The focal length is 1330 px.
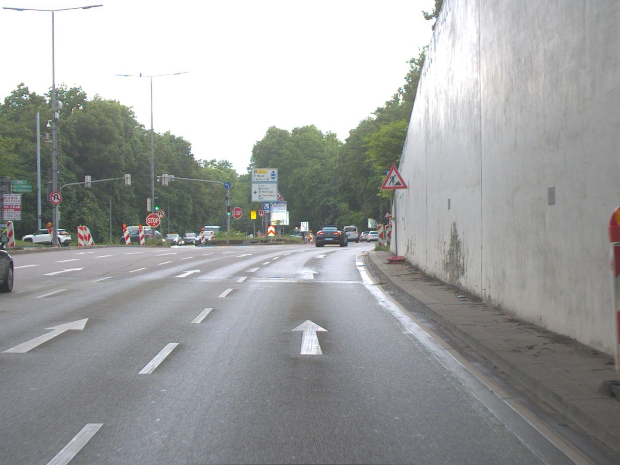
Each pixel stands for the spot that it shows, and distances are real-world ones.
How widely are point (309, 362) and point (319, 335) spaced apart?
9.42 feet

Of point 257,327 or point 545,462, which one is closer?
point 545,462

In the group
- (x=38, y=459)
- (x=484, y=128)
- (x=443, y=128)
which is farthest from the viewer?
(x=443, y=128)

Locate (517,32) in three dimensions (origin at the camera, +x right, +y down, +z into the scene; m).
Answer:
(2.99, -2.85, 19.09)

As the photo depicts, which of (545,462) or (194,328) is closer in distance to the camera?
(545,462)

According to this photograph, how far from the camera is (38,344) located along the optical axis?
14.5 metres

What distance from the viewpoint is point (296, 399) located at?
35.6 feet

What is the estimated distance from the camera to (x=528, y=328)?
16.5 metres

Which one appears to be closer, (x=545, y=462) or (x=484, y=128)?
(x=545, y=462)

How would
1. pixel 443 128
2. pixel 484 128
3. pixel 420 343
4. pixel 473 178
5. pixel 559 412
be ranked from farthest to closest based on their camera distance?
pixel 443 128, pixel 473 178, pixel 484 128, pixel 420 343, pixel 559 412

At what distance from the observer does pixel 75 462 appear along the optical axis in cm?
788

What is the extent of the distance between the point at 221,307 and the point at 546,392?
1045 centimetres

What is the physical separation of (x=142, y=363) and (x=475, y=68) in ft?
40.0

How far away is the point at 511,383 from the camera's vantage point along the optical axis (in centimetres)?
1202

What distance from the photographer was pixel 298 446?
8576 millimetres

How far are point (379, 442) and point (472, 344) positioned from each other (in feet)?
22.6

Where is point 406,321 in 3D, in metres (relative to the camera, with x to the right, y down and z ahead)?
(1.38, 1.27, 19.03)

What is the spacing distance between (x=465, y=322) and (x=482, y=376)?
495 cm

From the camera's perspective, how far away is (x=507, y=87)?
792 inches

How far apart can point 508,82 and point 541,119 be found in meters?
2.95

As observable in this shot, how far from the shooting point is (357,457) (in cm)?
828

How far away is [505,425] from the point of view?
963 cm

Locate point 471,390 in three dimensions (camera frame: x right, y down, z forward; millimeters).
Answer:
(1411, 1381, 11666)
